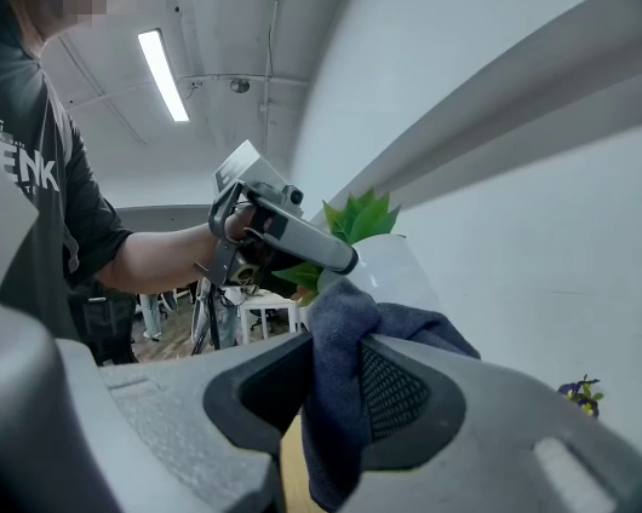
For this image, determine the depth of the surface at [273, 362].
2.8 in

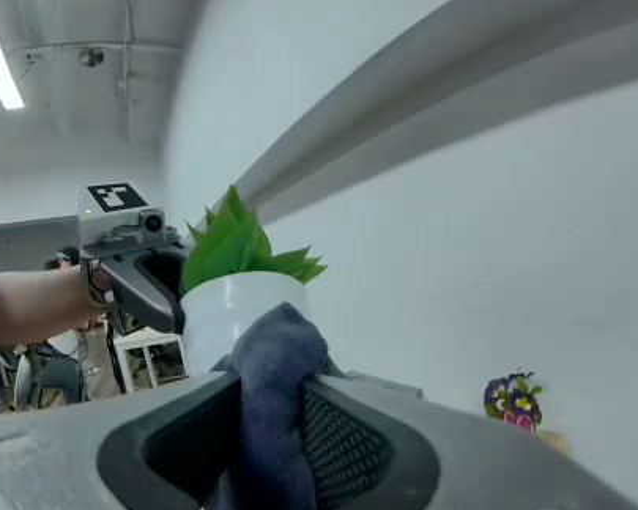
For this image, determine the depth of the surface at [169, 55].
54.5 in

